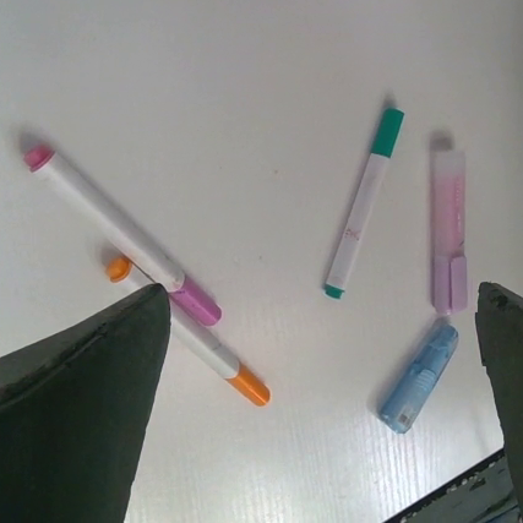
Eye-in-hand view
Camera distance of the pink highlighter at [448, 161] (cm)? 36.5 cm
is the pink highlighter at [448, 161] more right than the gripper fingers yes
